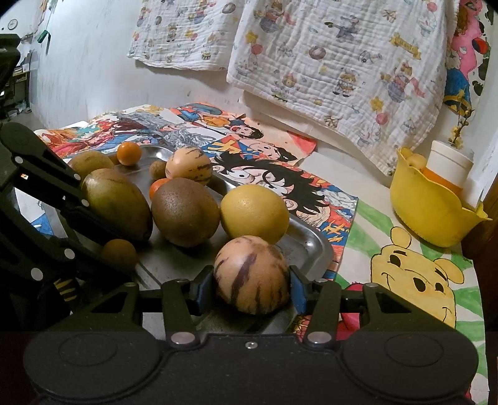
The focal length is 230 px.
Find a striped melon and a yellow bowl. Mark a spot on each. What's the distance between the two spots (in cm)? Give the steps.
Striped melon: pixel (251, 274), depth ≈ 11.6 cm
Yellow bowl: pixel (429, 214), depth ≈ 26.8 cm
Gap in the image plane ≈ 26.1 cm
Depth gap = 26.8 - 11.6 = 15.2 cm
Straight-line distance = √(gap in the image plane² + depth gap²) = √(26.1² + 15.2²) = 30.2 cm
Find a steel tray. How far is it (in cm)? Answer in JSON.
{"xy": [314, 246], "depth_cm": 22.2}
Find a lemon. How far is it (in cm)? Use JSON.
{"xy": [255, 211], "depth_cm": 18.5}
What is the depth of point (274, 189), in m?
0.317
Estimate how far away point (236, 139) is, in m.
0.456
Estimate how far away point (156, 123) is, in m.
0.426
